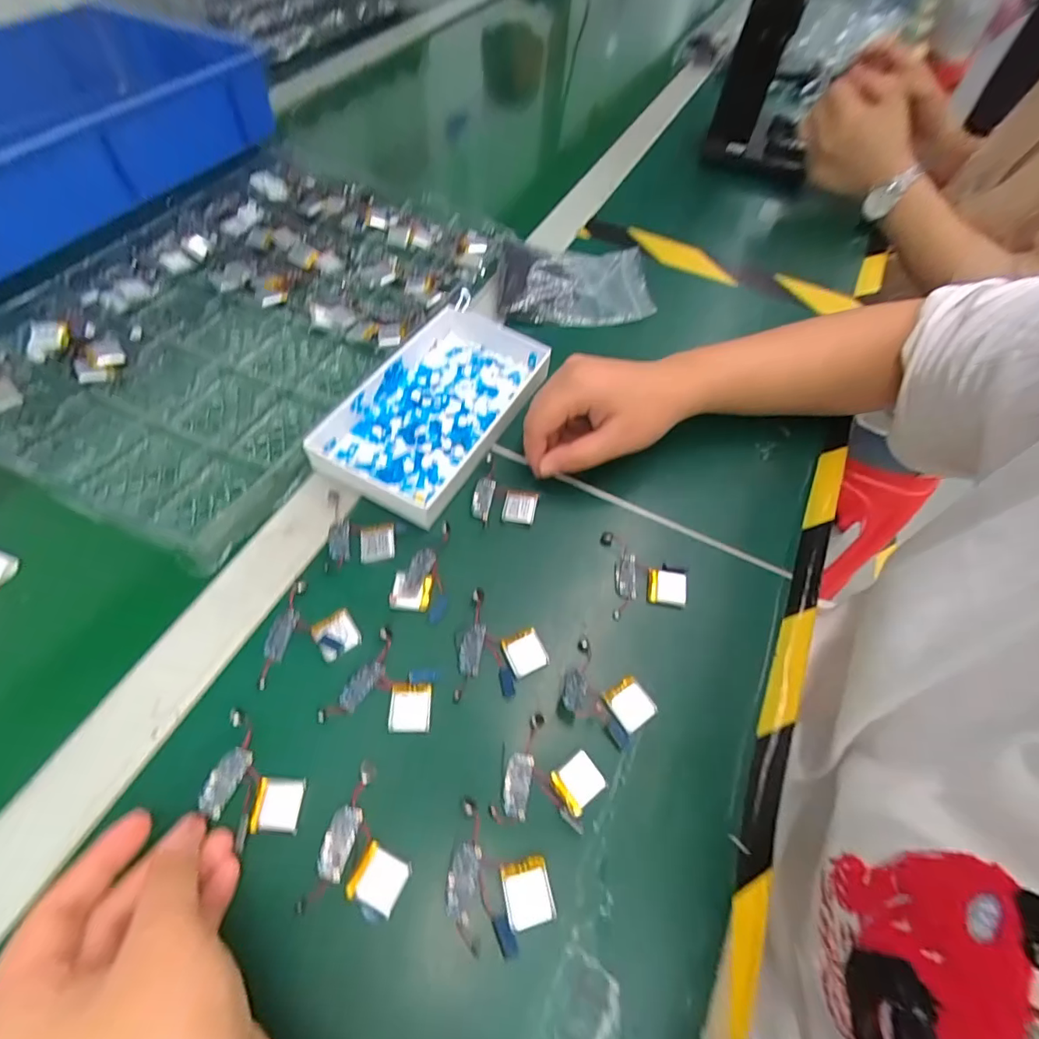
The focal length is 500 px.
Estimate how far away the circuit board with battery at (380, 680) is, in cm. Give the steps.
Edges: (319, 722), (429, 681)
Actual size ≈ 6.5 cm
Apparent size = sqrt((429 - 319)^2 + (722 - 681)^2) = 117 px
Distance = focal length * actual size / apparent size = 500 * 6.5 / 117 = 27.8 cm
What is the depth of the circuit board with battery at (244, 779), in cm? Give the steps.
Edges: (233, 709), (241, 854)
Actual size ≈ 7.1 cm
Apparent size = sqrt((241 - 233)^2 + (854 - 709)^2) = 145 px
Distance = focal length * actual size / apparent size = 500 * 7.1 / 145 = 24.5 cm
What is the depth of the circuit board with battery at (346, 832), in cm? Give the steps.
Edges: (363, 763), (306, 912)
Actual size ≈ 7.6 cm
Apparent size = sqrt((363 - 306)^2 + (912 - 763)^2) = 160 px
Distance = focal length * actual size / apparent size = 500 * 7.6 / 160 = 23.8 cm
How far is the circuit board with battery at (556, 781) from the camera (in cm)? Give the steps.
Edges: (544, 715), (492, 818)
Actual size ≈ 6.0 cm
Apparent size = sqrt((544 - 492)^2 + (818 - 715)^2) = 115 px
Distance = focal length * actual size / apparent size = 500 * 6.0 / 115 = 26.1 cm
